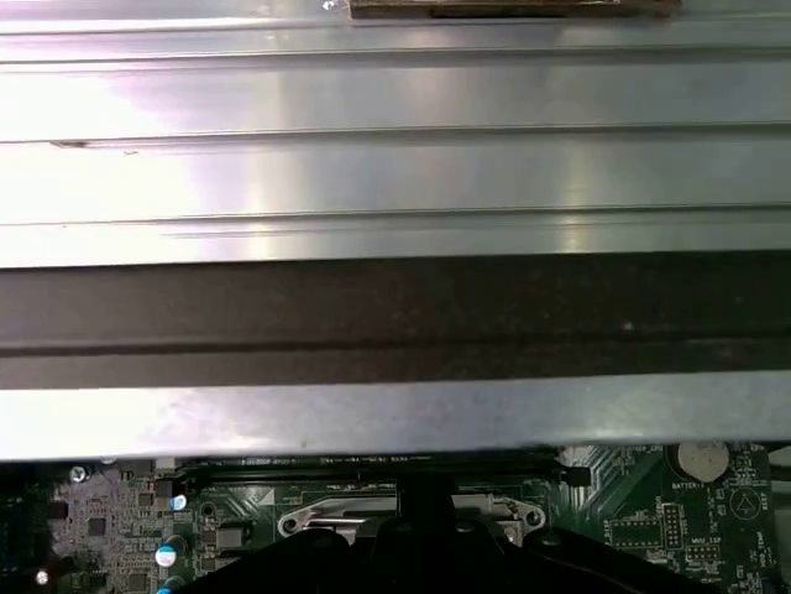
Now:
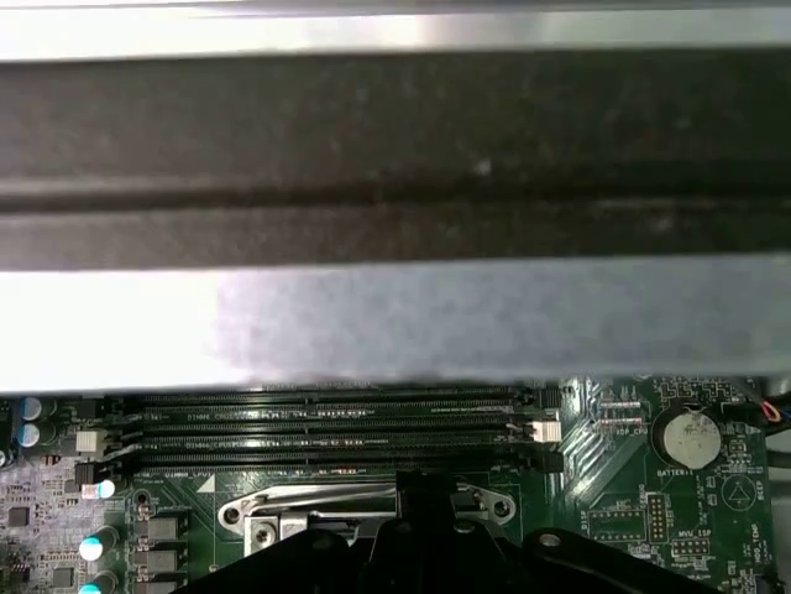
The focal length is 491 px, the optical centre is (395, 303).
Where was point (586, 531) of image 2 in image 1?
[608, 538]
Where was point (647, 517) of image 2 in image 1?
[663, 526]
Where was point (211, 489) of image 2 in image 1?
[271, 502]
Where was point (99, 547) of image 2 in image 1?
[173, 555]
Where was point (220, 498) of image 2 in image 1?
[279, 509]
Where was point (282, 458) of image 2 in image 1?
[335, 473]
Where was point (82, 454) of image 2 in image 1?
[156, 471]
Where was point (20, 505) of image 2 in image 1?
[97, 516]
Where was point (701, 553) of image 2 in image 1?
[712, 558]
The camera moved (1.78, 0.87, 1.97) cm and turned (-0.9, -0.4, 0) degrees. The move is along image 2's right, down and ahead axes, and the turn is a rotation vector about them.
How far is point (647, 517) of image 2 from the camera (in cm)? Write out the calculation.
Same point in image 1: (663, 526)
Lens distortion: small
Corrected for the turn = (663, 526) rotated by (0.9, 0.4, 0) degrees = (666, 518)
Parallax in x = 666 - 647 = 19 px
Pixels from centre = 666 - 395 = 271 px
Depth = (focal length * move right - pixels from centre * move ahead) / parallax = (491 * 1.78 - 271 * 1.97) / 19 = (873.98 - 533.87) / 19 = 340.11 / 19 = 17.9 cm
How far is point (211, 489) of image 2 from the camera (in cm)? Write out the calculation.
Same point in image 1: (271, 502)
Lens distortion: small
Corrected for the turn = (271, 502) rotated by (0.9, 0.4, 0) degrees = (275, 493)
Parallax in x = 275 - 211 = 64 px
Pixels from centre = 275 - 395 = -120 px
Depth = (focal length * move right - pixels from centre * move ahead) / parallax = (491 * 1.78 - (-120) * 1.97) / 64 = (873.98 - (-236.4)) / 64 = 1110.38 / 64 = 17.3 cm
